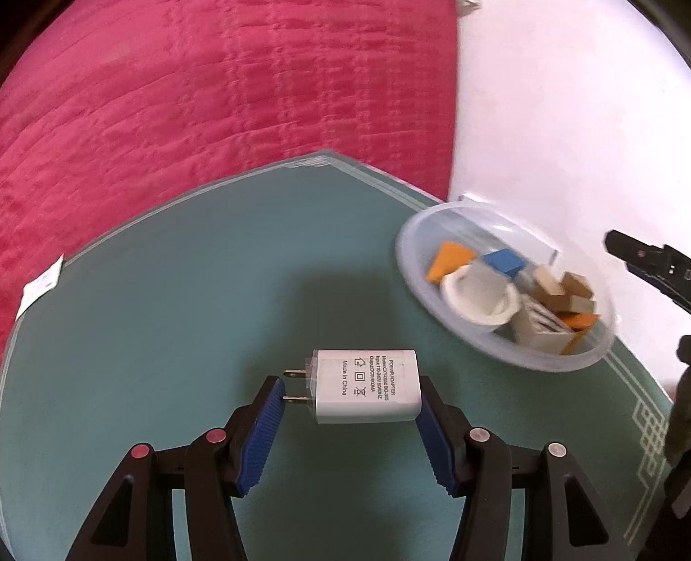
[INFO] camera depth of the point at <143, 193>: 0.44 m
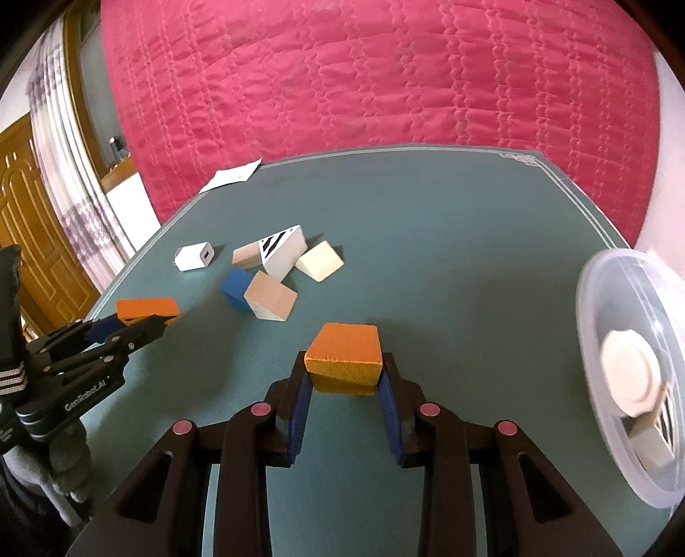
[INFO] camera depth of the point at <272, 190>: 0.42 m
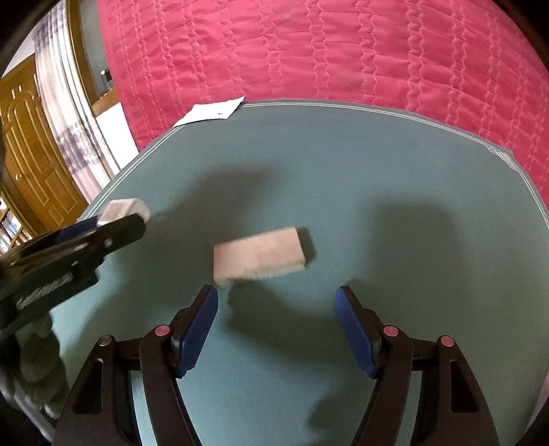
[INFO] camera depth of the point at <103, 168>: 1.38 m
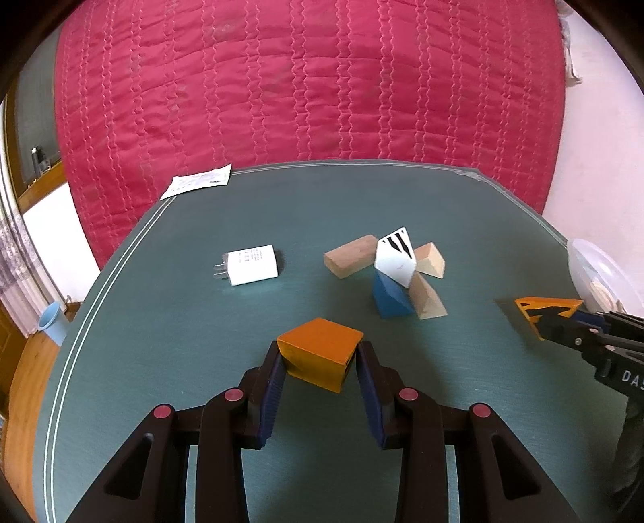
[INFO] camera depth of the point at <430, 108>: 0.48 m
